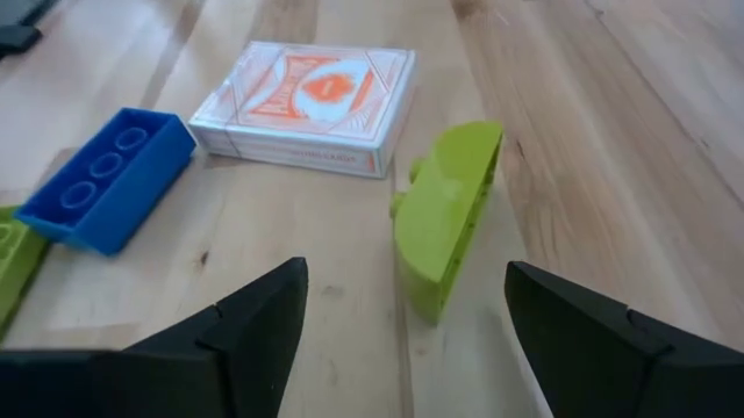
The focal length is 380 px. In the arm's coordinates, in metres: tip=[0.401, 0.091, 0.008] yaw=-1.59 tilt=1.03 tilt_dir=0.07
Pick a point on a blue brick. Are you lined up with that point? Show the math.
Blue brick: pixel (94, 202)
Where the gripper would land if lowered vertically: (409, 274)
Offset right in the image: about -0.122 m
Offset up in the image: about 0.041 m
Image right, in the arm's axes = (cos(yaw), sin(yaw)) = (cos(-1.59), sin(-1.59)) = (-0.019, -1.000)
Image up, in the arm's axes = (-sin(yaw), cos(yaw)) = (1.000, -0.019)
Move = offset right * image right + offset up * image up = -0.122 * (-0.019, -1.000) + 0.041 * (1.000, -0.019) = (0.043, 0.121) m
Target = tip + move = (0.401, 0.091) + (0.043, 0.121) = (0.444, 0.212) m
Distance to move = sqrt(0.043^2 + 0.121^2) = 0.128 m
Lined up (within 0.02 m)? 0.128 >= 0.02, so no
